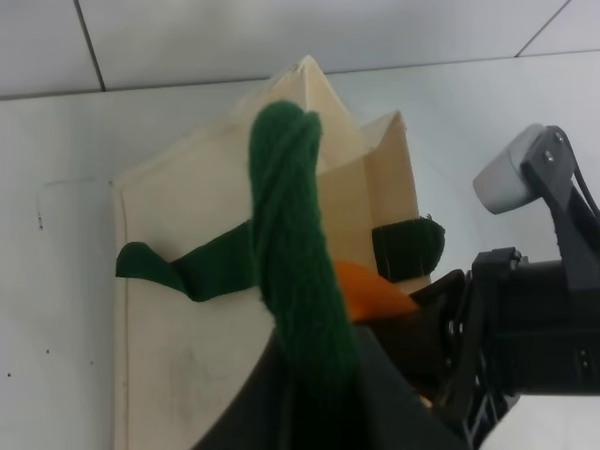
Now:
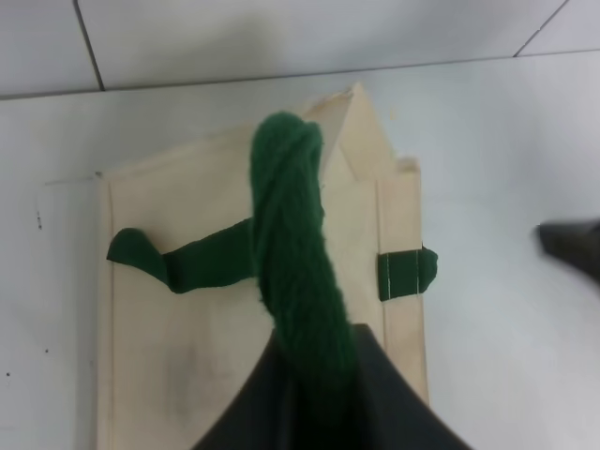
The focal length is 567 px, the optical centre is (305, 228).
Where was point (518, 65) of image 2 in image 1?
[519, 64]
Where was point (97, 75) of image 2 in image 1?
[99, 75]
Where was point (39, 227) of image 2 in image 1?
[41, 227]
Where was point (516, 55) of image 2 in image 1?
[517, 56]
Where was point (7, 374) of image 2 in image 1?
[8, 375]
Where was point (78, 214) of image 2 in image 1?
[79, 214]
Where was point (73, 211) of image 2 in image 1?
[74, 212]
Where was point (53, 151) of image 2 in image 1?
[55, 151]
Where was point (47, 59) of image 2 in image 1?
[48, 59]
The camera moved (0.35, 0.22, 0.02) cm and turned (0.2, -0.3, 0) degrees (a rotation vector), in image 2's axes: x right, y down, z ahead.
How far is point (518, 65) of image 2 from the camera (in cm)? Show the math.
Same point in image 1: (519, 64)
Lens distortion: small
Without the rotation = (519, 64) rotated by (-0.2, 0.3, 0) degrees = (522, 66)
Shift in x = 522 - 518 = 4 px, too small to triangulate
Depth ≈ 56.1 cm
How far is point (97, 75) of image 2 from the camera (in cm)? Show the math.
Same point in image 1: (99, 75)
Lens distortion: small
Without the rotation = (99, 75) rotated by (-0.2, 0.3, 0) degrees = (103, 77)
Shift in x = 103 - 97 = 6 px, too small to triangulate
Depth ≈ 45.8 cm
